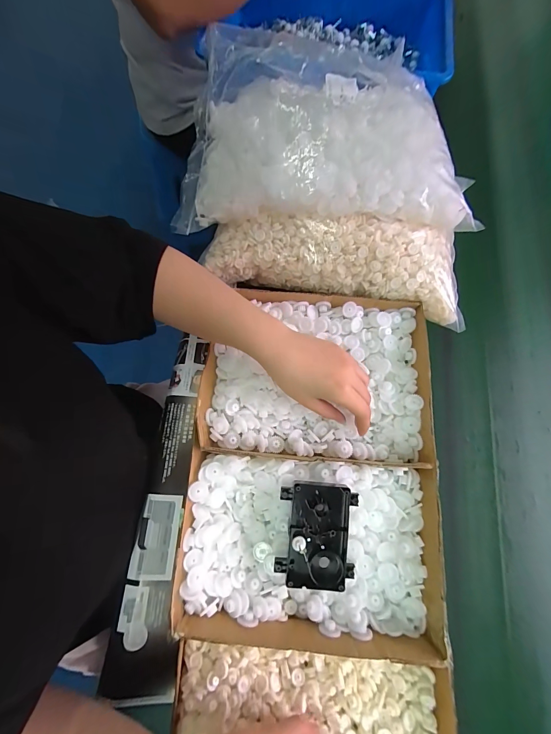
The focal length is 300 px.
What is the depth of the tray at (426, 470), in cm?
35.3
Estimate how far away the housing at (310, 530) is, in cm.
31.8
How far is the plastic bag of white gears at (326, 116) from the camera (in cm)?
38.6
